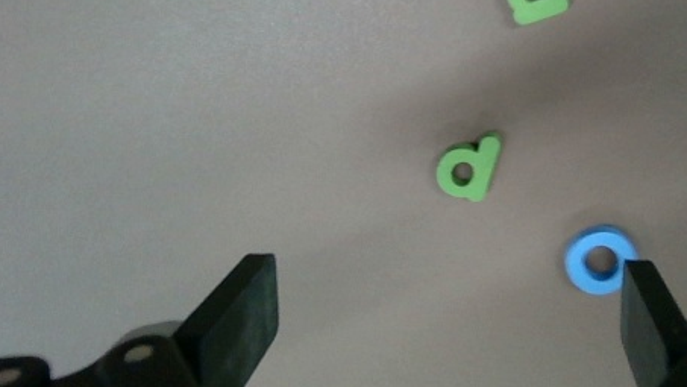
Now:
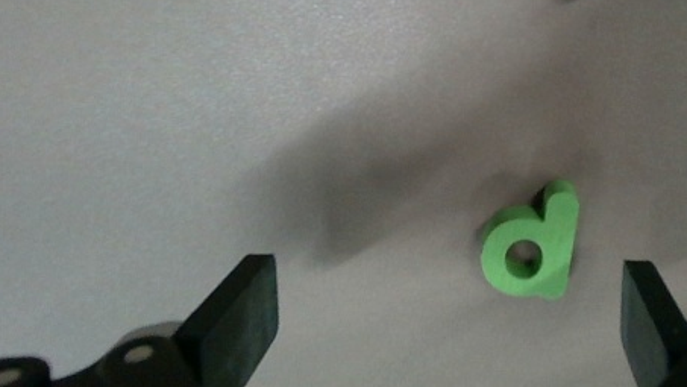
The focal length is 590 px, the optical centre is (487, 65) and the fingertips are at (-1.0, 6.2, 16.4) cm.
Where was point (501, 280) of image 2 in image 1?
[446, 185]
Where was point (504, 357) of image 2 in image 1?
[441, 236]
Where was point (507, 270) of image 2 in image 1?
[451, 180]
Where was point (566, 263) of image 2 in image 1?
[486, 179]
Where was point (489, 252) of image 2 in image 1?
[442, 168]
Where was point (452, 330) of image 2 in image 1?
[411, 217]
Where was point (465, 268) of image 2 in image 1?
[425, 177]
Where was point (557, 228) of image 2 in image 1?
[484, 157]
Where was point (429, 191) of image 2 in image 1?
[411, 128]
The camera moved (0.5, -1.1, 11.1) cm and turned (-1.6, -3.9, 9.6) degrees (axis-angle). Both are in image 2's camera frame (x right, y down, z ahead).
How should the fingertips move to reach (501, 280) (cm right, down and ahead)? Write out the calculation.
In image 1: (446, 185)
Lens distortion: small
Corrected for the turn = (446, 185) rotated by (1.6, 3.9, -9.6) degrees = (505, 170)
Shift in y = 170 - 280 = -110 px
Pixels from centre = 170 - 65 = 105 px
Depth = (focal length * move down - pixels from centre * move ahead) / shift = (590 * (-1.1) - 105 * 11.1) / (-110) = (-649 - 1165.5) / (-110) = -1814.5 / (-110) = 16.5 cm
Right of the camera = (x - centre x) * depth / focal length = (501 - 487) * 16.5 / 590 = 0.4 cm
Down from the camera = (y - centre y) * depth / focal length = (280 - 65) * 16.5 / 590 = 6.0 cm
Offset = (right, down, depth) - fingertips = (0.4, 6.0, 16.5) - (-1.0, 6.2, 16.4) = (1.4, -0.2, 0.1) cm
Between the fingers? yes
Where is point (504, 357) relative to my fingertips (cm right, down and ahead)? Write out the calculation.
In image 1: (441, 236)
Lens distortion: small
Corrected for the turn = (441, 236) rotated by (1.6, 3.9, -9.6) degrees = (509, 220)
Shift in y = 220 - 357 = -137 px
Pixels from centre = 220 - 65 = 155 px
Depth = (focal length * move down - pixels from centre * move ahead) / shift = (590 * (-1.1) - 155 * 11.1) / (-137) = (-649 - 1720.5) / (-137) = -2369.5 / (-137) = 17.3 cm
Right of the camera = (x - centre x) * depth / focal length = (504 - 487) * 17.3 / 590 = 0.5 cm
Down from the camera = (y - centre y) * depth / focal length = (357 - 65) * 17.3 / 590 = 8.6 cm
Offset = (right, down, depth) - fingertips = (0.5, 8.6, 17.3) - (-1.0, 6.2, 16.4) = (1.5, 2.4, 0.9) cm
Between the fingers? no
